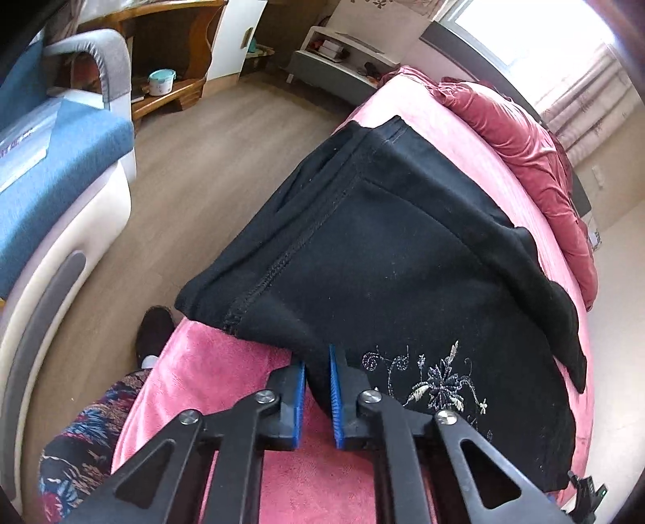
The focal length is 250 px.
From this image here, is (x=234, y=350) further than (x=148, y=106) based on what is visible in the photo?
No

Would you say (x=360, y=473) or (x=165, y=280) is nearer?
(x=360, y=473)

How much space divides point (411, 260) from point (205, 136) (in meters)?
0.963

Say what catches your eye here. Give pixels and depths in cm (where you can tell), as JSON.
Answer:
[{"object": "crumpled red quilt", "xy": [532, 161]}, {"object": "wooden shelf", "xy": [173, 53]}, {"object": "sofa", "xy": [61, 169]}, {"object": "wood floor", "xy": [210, 169], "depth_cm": 73.1}, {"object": "black pants", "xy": [403, 258], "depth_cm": 17.5}, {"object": "pale embroidered flower", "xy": [440, 383], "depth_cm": 14.7}]

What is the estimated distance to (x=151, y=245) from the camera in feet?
1.848

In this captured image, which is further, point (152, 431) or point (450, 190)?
point (450, 190)

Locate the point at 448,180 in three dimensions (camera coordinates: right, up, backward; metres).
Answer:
(0.173, 0.131, -0.277)

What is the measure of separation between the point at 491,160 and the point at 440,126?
0.900ft

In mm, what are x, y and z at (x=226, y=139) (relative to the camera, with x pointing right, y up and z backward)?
(-361, 551, -813)

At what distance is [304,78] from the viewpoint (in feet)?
3.541

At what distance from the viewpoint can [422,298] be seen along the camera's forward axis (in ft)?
0.553

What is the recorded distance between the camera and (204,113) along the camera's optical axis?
825mm

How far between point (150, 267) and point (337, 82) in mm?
1302

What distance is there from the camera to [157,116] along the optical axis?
2.355 feet

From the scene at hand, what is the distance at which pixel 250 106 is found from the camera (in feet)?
3.145

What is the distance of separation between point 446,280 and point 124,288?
680 mm

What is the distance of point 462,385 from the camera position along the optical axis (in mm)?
154

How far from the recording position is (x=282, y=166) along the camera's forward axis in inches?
33.85
